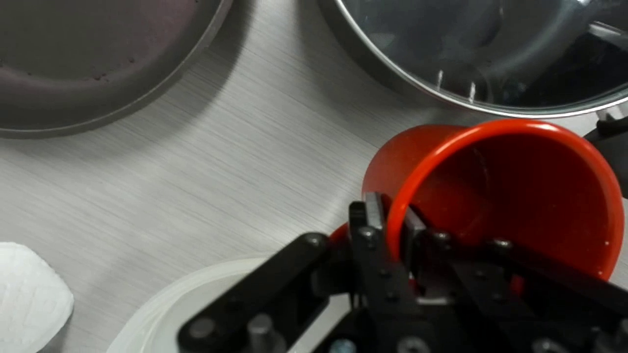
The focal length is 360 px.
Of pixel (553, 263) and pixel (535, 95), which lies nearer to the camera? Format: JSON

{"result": "pixel (553, 263)"}

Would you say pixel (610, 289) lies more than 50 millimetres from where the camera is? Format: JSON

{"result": true}

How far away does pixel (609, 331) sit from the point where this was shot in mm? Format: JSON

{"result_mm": 95}

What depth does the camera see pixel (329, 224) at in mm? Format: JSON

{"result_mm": 317}

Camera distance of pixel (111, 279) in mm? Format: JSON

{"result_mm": 324}

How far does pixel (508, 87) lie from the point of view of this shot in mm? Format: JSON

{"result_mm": 286}

